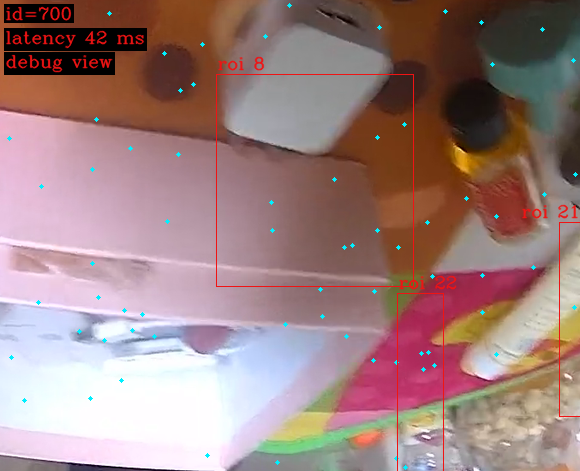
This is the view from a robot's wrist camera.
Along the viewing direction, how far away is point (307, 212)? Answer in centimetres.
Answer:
21.1 cm.
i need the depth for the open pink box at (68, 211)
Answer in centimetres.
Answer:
17.9 cm.
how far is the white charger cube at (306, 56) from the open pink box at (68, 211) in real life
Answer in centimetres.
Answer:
8.2 cm.
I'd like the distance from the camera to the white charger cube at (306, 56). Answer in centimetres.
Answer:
16.2 cm.
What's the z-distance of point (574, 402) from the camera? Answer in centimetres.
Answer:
62.6 cm.
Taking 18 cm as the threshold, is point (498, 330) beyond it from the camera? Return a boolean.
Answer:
True
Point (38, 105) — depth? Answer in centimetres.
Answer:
19.3 cm.
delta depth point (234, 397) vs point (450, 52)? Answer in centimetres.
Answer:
14.1 cm.
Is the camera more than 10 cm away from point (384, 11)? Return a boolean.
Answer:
True
